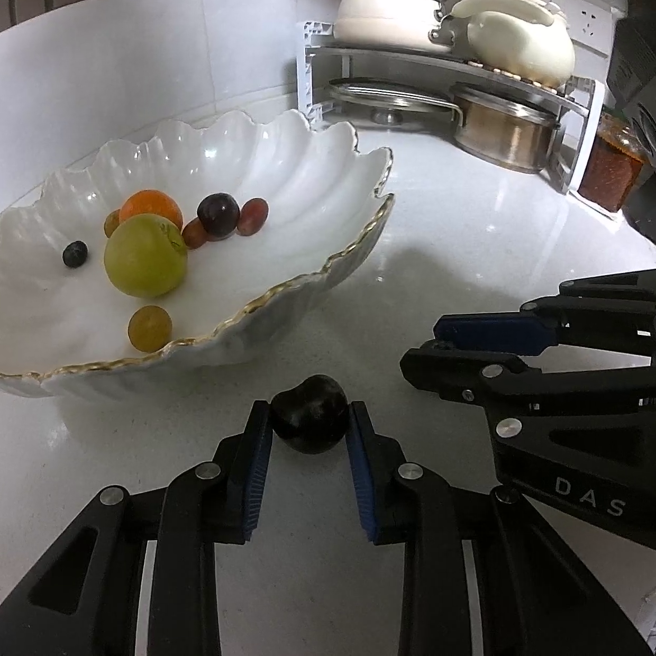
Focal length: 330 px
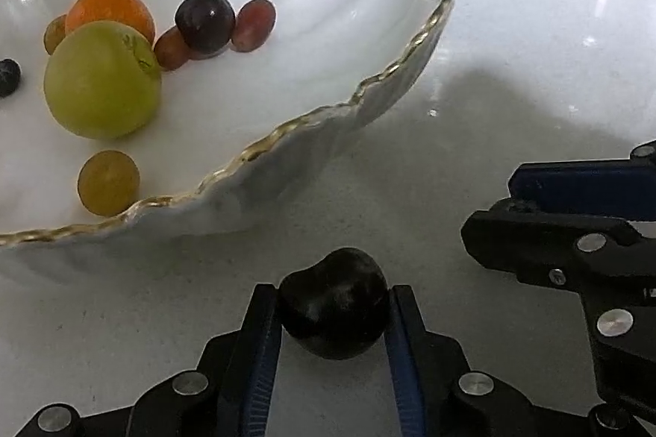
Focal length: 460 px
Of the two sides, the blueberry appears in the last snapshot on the left.
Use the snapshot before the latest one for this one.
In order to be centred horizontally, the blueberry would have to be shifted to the right.
